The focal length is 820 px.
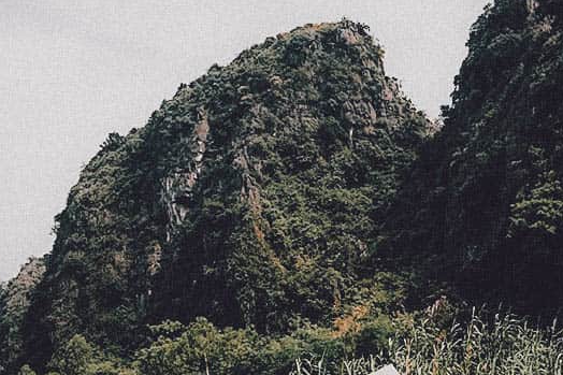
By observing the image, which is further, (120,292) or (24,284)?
(24,284)

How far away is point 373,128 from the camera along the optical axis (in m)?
58.1

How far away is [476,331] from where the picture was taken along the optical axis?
1484 centimetres

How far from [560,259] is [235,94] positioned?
3318 centimetres

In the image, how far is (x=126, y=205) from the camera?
199 feet

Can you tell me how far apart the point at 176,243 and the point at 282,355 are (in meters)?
21.3

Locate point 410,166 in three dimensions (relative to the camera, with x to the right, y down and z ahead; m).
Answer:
(8.55, -1.38, 54.11)

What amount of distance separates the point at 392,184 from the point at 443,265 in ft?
45.8

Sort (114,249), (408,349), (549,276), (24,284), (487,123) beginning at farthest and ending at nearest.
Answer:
1. (24,284)
2. (114,249)
3. (487,123)
4. (549,276)
5. (408,349)

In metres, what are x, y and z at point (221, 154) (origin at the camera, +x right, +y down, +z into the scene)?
(-4.03, -2.20, 55.95)

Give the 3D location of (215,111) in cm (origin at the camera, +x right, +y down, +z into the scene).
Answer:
(-468, -536, 5902)

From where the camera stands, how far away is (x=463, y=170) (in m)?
40.3

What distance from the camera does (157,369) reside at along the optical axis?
38012mm

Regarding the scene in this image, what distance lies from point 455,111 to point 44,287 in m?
32.2

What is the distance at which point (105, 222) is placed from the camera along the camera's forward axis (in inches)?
2364

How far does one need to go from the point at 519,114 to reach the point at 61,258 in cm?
3660

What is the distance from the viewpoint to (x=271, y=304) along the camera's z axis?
44.6 meters

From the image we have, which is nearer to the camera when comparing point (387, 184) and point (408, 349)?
point (408, 349)

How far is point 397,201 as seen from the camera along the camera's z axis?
51.7 meters

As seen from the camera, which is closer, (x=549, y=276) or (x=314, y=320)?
(x=549, y=276)

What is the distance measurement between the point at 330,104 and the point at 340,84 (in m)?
1.72

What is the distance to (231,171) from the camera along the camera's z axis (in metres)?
52.8

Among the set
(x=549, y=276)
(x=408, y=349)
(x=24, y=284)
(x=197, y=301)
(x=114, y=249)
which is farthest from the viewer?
(x=24, y=284)
